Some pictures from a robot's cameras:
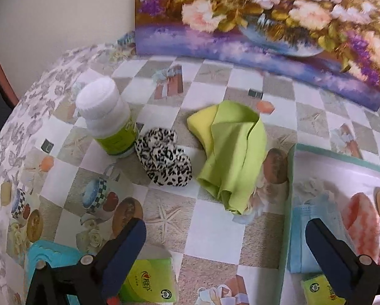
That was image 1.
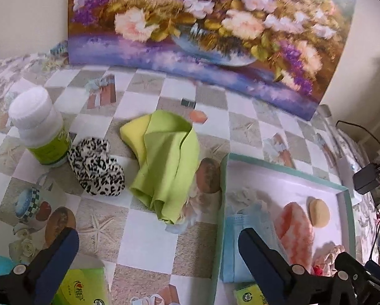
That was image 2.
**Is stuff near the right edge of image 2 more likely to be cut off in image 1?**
Yes

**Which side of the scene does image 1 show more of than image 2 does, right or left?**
Left

